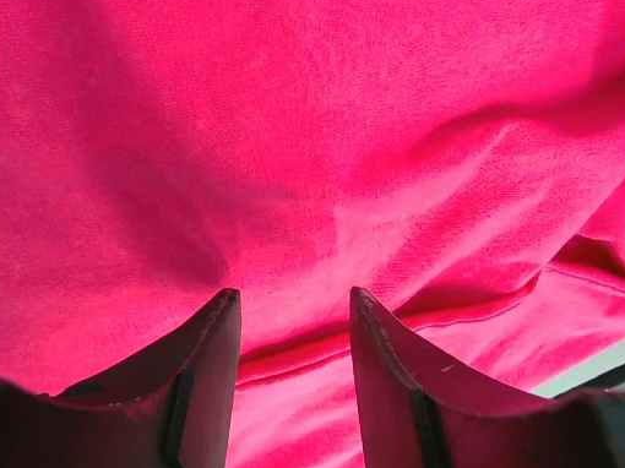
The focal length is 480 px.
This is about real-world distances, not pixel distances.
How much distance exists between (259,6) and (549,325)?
0.21 m

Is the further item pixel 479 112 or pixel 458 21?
pixel 479 112

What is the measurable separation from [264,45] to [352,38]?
22mm

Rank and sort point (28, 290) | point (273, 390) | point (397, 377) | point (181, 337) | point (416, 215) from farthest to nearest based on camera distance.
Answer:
point (273, 390)
point (416, 215)
point (28, 290)
point (181, 337)
point (397, 377)

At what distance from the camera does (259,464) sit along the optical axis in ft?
0.75

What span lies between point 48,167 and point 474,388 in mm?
98

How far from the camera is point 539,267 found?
185 mm

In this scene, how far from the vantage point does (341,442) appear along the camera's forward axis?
0.23 m

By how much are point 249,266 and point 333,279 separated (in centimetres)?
3.3

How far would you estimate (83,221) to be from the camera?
0.384 feet

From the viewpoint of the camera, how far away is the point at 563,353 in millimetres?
271

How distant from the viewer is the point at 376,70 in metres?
0.12

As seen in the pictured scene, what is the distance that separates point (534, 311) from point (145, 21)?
0.21 metres

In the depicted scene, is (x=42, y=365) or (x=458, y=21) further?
(x=42, y=365)

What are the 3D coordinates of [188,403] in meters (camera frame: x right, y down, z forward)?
(-0.021, 0.028, 0.078)

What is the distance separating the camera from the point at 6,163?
0.10 m

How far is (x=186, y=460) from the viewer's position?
0.254ft

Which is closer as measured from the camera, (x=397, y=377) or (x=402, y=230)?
(x=397, y=377)

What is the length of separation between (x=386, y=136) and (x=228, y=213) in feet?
0.16

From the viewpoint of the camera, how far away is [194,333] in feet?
0.34

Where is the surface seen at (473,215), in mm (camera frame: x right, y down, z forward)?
(53, -6, 161)

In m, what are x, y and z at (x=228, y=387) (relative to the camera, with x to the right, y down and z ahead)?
(-0.022, 0.039, 0.121)

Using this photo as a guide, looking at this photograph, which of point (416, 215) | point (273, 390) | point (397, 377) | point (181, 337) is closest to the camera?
point (397, 377)
